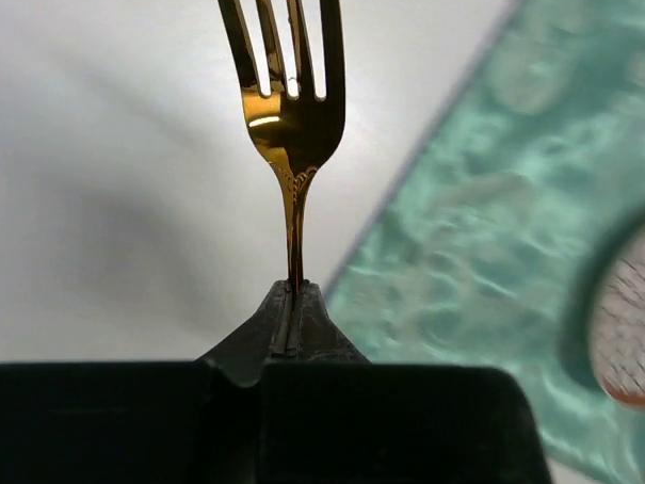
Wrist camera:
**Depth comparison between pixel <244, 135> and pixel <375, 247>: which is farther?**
pixel <375, 247>

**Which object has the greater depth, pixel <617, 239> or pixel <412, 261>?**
pixel <617, 239>

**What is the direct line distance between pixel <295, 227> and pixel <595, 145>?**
about 12.3in

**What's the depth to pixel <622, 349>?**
about 16.0in

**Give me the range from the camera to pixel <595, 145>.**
about 13.1in

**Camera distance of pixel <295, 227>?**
about 5.0in

